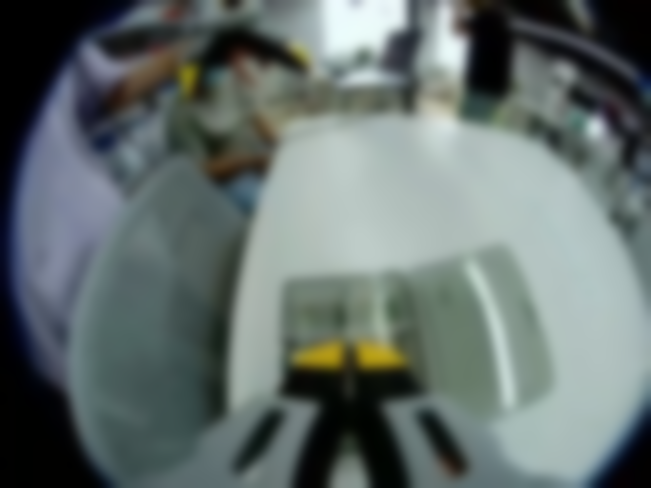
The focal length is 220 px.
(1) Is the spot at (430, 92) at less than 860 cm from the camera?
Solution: yes
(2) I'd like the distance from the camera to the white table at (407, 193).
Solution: 34.4 cm
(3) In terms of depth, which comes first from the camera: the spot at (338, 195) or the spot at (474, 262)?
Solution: the spot at (474, 262)
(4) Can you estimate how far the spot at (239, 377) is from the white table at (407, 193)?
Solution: 35.9 cm
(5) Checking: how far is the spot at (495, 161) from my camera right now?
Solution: 43.8 cm
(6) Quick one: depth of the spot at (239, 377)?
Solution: 18.0 cm
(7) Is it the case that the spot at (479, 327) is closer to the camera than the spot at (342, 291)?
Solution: yes
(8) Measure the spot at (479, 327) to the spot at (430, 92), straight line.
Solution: 515.7 cm
